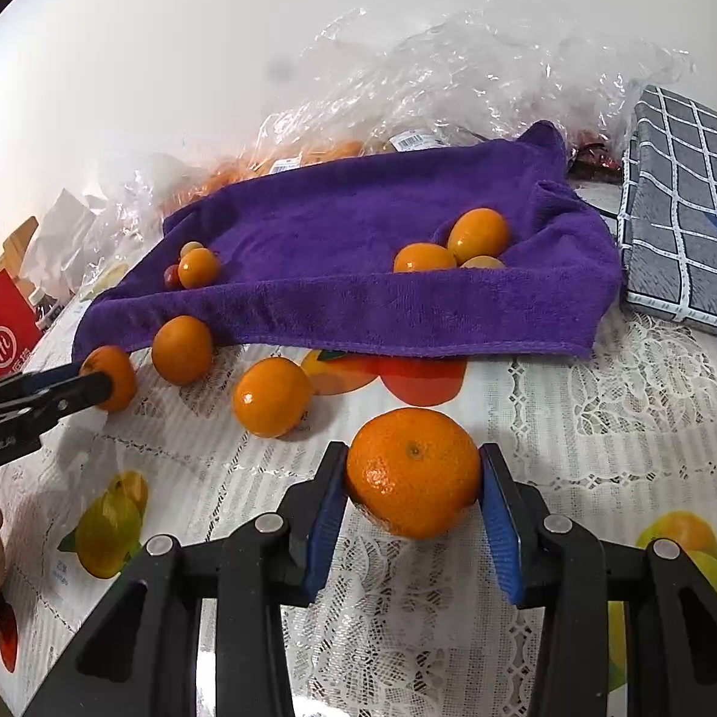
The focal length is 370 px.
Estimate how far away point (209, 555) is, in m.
0.068
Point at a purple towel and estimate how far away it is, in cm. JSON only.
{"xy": [306, 244], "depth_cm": 27.1}
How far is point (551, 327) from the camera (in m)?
0.143
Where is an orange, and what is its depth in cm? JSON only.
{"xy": [413, 464], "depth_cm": 9.9}
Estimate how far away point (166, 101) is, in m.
0.397
